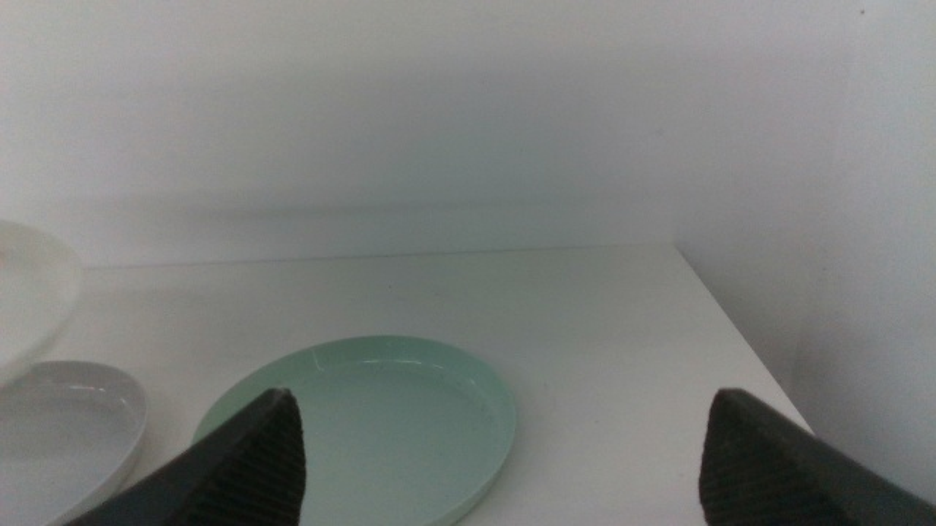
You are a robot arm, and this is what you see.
After going 10 cm forward, am I still short of the white bowl @ (31, 292)?
Yes.
Operator check: the white bowl @ (31, 292) left or right of TCP?
Left.
